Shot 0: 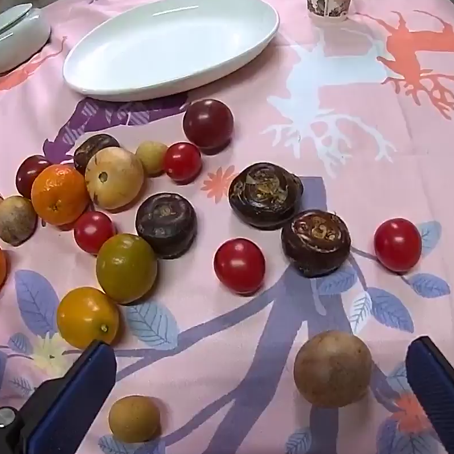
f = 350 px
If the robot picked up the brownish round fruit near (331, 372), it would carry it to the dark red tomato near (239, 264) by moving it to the left in the frame.
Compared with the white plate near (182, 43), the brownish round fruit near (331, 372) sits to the right in the photo.
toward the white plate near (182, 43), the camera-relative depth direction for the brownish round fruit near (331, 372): farther
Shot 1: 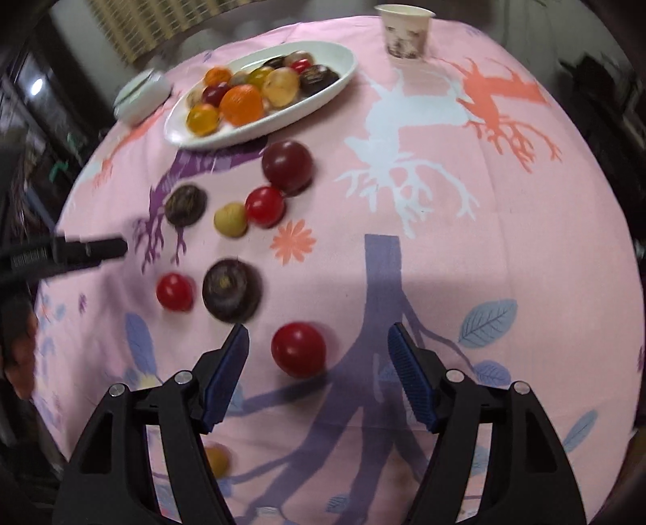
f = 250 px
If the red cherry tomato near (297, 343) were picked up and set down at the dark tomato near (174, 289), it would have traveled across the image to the left.
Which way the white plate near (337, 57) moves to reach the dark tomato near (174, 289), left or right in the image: left.
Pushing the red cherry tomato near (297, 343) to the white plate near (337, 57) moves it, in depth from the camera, farther
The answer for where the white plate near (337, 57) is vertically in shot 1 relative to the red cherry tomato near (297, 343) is up.
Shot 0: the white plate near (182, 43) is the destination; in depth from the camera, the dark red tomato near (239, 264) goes farther
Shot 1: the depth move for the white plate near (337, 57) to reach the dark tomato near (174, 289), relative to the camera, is closer
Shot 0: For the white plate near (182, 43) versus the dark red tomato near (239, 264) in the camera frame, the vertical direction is up.
